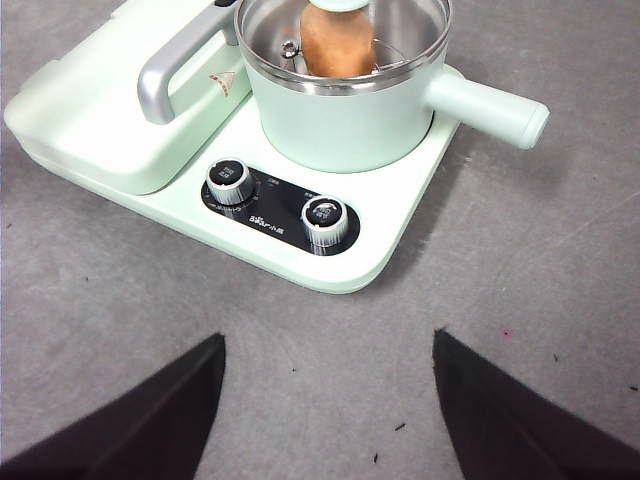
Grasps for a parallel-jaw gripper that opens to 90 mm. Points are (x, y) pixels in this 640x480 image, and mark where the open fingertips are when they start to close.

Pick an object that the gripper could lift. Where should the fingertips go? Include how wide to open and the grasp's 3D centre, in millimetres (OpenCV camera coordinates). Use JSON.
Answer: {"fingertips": [[288, 228], [361, 222]], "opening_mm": 54, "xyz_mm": [-2, -10, 335]}

